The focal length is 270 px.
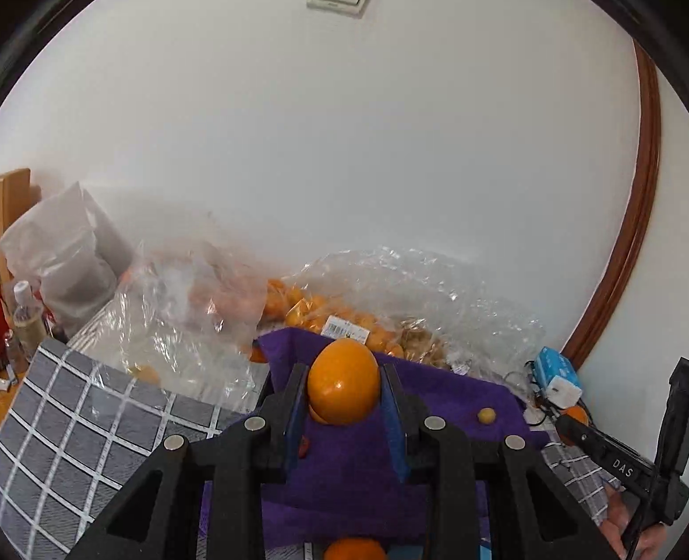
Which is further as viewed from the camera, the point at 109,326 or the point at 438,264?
the point at 438,264

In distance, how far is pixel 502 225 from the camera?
0.417m

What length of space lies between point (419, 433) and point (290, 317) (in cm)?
29.2

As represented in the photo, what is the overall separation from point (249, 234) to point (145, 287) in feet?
0.649

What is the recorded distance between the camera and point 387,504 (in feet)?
0.549

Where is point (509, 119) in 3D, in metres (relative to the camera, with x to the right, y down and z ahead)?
(0.279, -0.282, 0.344)

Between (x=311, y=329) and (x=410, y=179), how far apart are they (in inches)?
10.35

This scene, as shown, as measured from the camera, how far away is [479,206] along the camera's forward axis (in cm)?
40.5

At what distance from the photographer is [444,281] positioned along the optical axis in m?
0.331

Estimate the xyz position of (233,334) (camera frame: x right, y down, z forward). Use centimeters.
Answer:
(-11.4, 5.4, 25.8)

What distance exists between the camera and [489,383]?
0.325 meters

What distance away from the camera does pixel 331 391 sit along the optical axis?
0.096 metres

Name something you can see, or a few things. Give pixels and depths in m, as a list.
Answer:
- smooth orange fruit (344, 380): 0.098 m
- purple towel (436, 394): 0.313 m

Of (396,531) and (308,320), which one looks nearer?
(396,531)

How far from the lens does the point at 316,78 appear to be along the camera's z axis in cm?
31.9

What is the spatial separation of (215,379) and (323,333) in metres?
0.153

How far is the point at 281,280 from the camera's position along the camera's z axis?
0.404m

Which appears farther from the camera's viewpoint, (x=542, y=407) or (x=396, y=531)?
(x=542, y=407)
